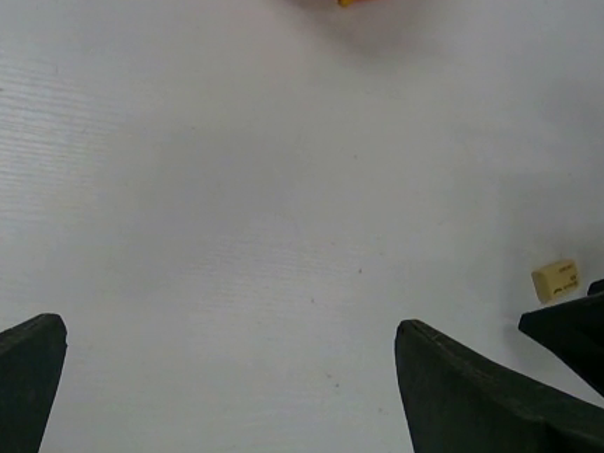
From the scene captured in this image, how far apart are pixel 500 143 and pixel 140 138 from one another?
0.881 ft

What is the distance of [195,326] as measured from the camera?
29.7 cm

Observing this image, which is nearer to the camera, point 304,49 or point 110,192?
point 110,192

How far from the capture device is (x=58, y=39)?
0.29 meters

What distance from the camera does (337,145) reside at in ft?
1.18

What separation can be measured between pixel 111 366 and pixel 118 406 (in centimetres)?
2.1

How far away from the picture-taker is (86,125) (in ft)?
0.94

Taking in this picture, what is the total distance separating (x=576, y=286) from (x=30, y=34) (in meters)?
0.40

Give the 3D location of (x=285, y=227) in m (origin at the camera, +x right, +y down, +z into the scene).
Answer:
(-0.011, 0.001, 0.332)

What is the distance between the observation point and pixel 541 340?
365mm

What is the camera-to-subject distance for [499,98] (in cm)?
43.3

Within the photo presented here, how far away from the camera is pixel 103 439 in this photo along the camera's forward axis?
0.868 feet

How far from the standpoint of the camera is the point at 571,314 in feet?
1.13

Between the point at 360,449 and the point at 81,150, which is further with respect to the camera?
the point at 360,449

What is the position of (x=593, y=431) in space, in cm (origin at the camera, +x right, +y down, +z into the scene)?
(3.9, 2.8, 7.6)

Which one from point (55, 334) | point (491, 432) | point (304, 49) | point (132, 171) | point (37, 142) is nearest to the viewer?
point (491, 432)

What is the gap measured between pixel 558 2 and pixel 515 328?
10.77 inches

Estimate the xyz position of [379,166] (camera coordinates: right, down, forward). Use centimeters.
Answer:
(5.0, -3.9, 37.2)

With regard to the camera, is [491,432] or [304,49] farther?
[304,49]

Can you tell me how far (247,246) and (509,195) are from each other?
0.21m

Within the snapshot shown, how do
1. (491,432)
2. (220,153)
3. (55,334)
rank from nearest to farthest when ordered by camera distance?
(491,432) → (55,334) → (220,153)

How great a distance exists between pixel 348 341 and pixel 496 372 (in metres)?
0.24

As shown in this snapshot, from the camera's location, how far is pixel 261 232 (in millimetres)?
325
